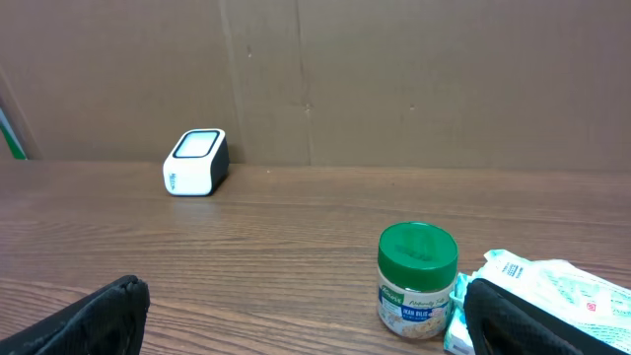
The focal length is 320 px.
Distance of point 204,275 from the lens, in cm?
~37.7 cm
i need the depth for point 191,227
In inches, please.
~18.8 in
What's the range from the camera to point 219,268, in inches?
~15.2 in
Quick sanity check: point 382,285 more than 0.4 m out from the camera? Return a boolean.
false
